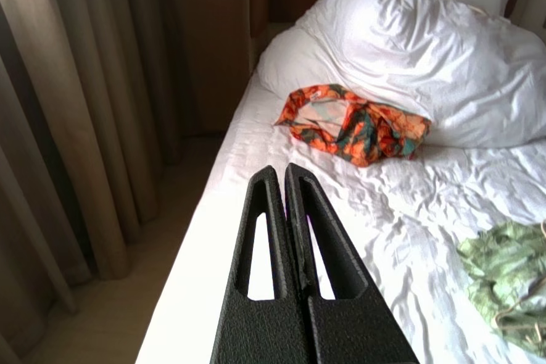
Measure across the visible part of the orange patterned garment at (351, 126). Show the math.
Real span ≈ 18.5 cm
Edges: (340, 156), (363, 98)
Span in the image = √((363 - 340)² + (156 - 98)²) = 62 px
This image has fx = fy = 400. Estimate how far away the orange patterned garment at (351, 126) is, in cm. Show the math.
Distance = focal length × real span / span in the image = 400 × 18.5 / 62 = 119.4 cm
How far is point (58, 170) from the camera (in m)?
1.15
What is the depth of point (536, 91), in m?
1.07
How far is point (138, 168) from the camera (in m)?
1.57
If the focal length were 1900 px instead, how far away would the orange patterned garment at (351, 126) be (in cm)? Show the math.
Distance = focal length × real span / span in the image = 1900 × 18.5 / 62 = 566.9 cm
